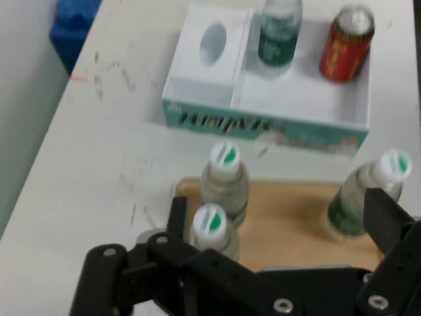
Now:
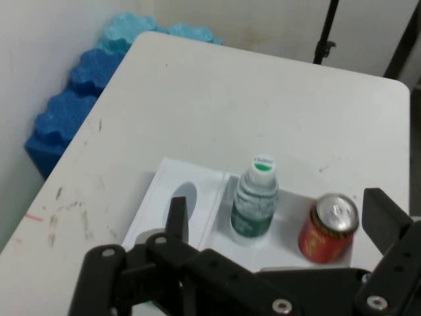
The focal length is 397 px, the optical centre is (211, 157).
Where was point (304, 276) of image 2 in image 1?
on the gripper
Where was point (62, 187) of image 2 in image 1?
[98, 53]
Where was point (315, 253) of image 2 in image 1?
[336, 69]
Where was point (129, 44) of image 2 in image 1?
out of view
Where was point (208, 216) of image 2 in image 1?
[239, 47]
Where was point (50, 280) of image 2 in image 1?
[107, 124]
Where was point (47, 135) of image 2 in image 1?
[69, 20]
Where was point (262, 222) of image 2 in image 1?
[289, 43]
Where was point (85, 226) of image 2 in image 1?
[126, 81]
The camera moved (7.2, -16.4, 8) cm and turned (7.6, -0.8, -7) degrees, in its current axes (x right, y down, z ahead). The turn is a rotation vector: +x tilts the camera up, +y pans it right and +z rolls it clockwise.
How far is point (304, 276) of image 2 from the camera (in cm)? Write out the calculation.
Same point in image 1: it moves with the camera, so can't triangulate
Depth ≈ 11.6 cm
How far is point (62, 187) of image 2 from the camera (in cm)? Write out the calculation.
Same point in image 1: (98, 53)
Lens distortion: small
Corrected for the turn = (98, 53) rotated by (-7.6, 0.8, 7) degrees = (117, 96)
Disparity in y = 96 - 187 = -91 px
Pixels from centre = 96 - 157 = -61 px
Depth = (focal length * move down - pixels from centre * move ahead) / disparity = (397 * (-16.4) - (-61) * 8) / (-91) = (-6510.8 - (-488)) / (-91) = -6022.8 / (-91) = 66.2 cm
